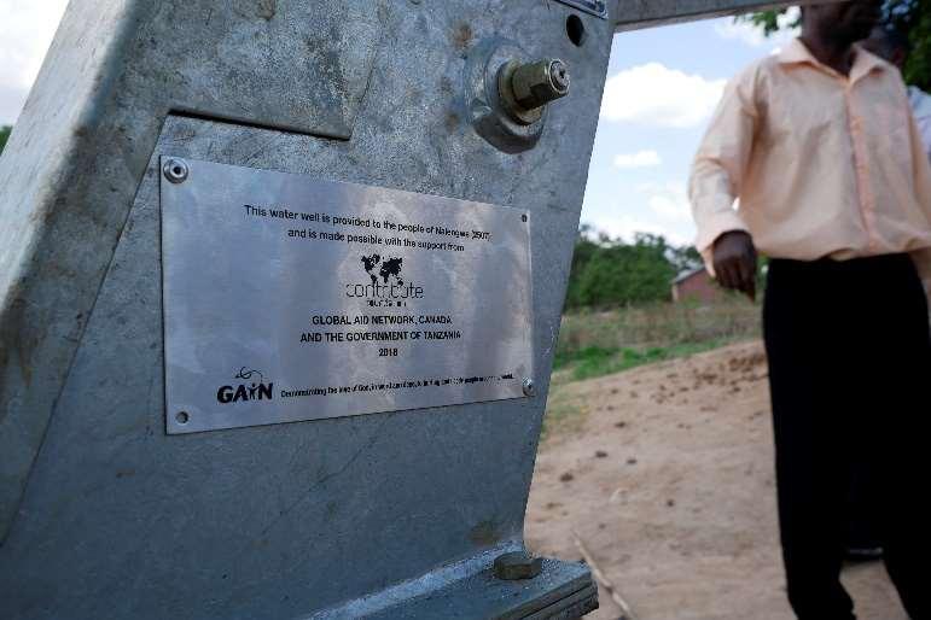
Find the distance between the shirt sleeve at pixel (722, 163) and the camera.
3275 mm
